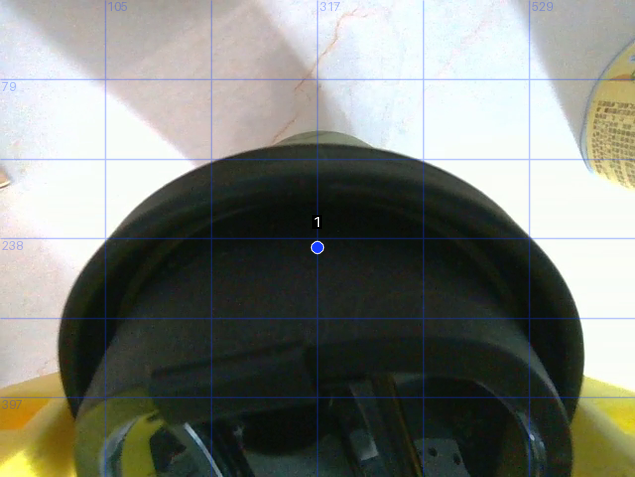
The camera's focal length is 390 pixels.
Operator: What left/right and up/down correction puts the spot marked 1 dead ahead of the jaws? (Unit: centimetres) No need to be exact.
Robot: left: 0; up: 4
